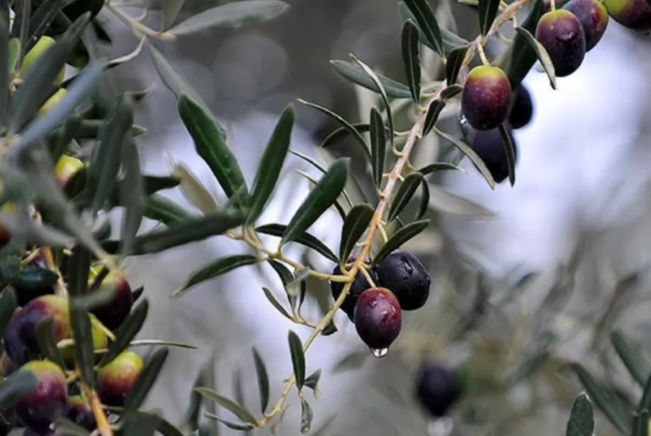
Tell me how far it is between the red-purple olive at (562, 40) and the dark green leaf at (271, 163). [cm]
Answer: 11
The cluster of olives at (385, 298) less wide than 1.5 cm? Answer yes or no.
Answer: No
Okay, and how long is the red-purple olive at (562, 40)? [cm]
Answer: 2
